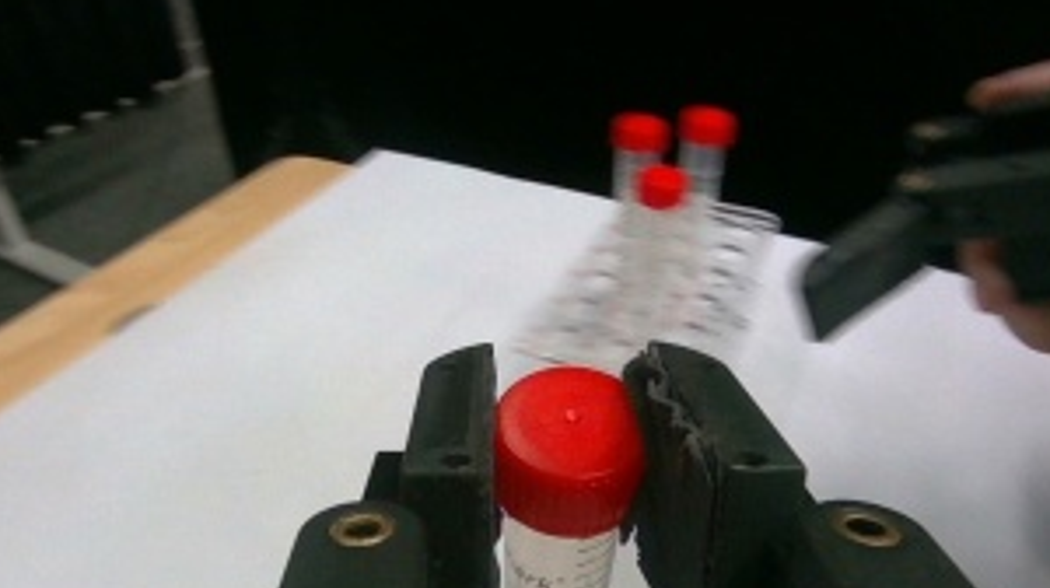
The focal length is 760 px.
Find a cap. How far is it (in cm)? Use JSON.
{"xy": [572, 449], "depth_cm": 8.6}
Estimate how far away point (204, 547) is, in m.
0.328
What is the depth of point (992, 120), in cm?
21.5
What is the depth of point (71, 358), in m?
0.458
